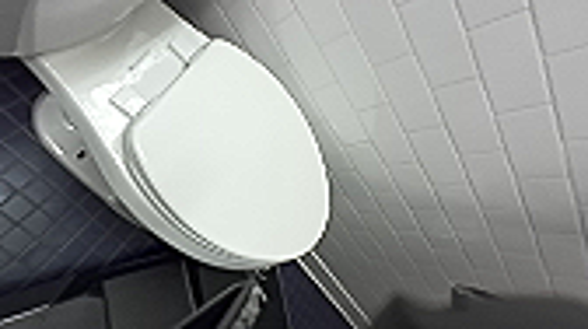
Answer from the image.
(1) Width across the lid at (222,145), please. Give it in m.
Solution: 0.416 m
(2) Based on this photo, what's the distance between the lid at (222,145) and the white ceramic toilet at (169,120) in m?
Solution: 0.096 m
(3) From the camera, how far is the lid at (222,145) in m?
Solution: 0.541 m
